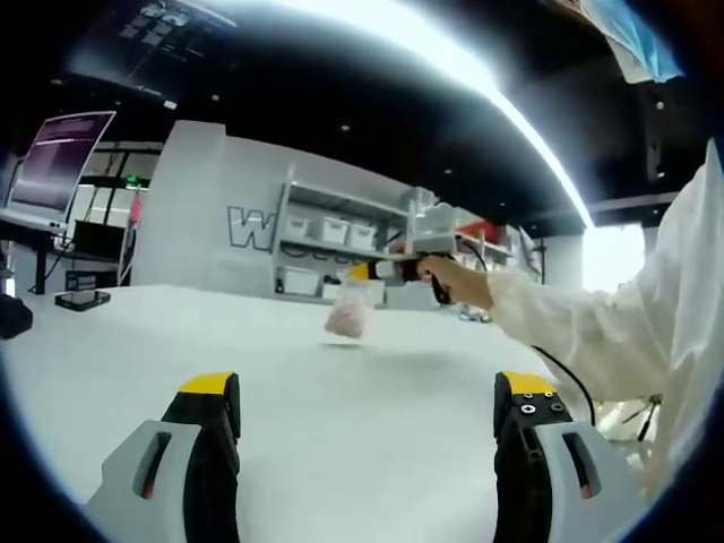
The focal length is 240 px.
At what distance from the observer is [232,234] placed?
3038 mm

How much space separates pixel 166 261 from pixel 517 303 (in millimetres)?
3735

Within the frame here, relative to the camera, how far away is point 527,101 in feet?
5.767

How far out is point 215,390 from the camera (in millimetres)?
74

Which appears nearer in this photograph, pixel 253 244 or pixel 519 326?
pixel 519 326

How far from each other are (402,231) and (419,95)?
96.21 inches

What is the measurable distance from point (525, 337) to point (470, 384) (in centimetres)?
9.8

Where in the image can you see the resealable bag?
(347, 317)

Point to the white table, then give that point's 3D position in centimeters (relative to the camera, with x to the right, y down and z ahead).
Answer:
(338, 453), at (-1.8, 11.9, 12.2)

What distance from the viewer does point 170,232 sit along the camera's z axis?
2.495 m

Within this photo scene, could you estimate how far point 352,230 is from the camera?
301.0 cm

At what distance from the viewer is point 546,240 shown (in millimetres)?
5054

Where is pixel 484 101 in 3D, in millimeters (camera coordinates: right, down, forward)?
(1424, -2058, 2081)

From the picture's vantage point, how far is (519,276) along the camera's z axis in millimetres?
288

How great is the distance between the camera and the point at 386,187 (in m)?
4.268

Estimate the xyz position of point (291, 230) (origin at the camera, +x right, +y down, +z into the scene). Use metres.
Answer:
(-0.949, -0.515, 2.860)

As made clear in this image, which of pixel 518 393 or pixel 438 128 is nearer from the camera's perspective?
pixel 518 393

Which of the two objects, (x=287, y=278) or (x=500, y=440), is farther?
(x=287, y=278)

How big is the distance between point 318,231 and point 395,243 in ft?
5.737
